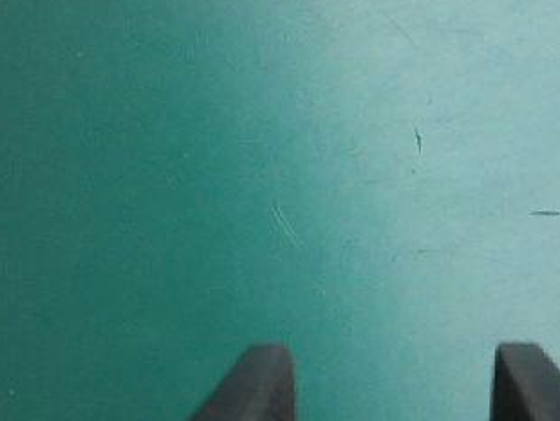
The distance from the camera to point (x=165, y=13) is 34.3 centimetres.
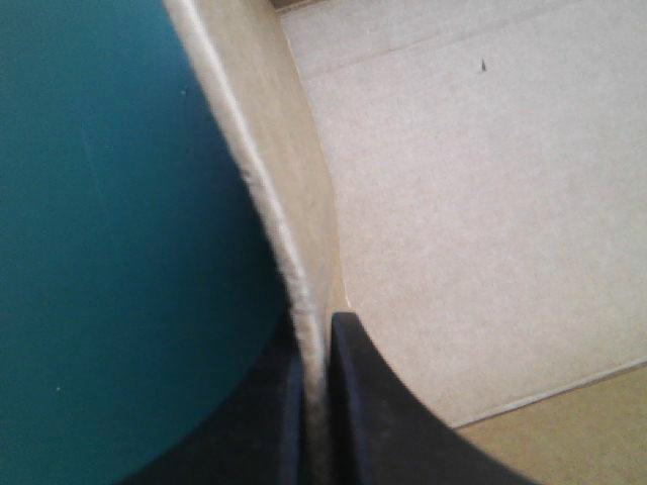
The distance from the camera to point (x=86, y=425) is 18.9 centimetres.
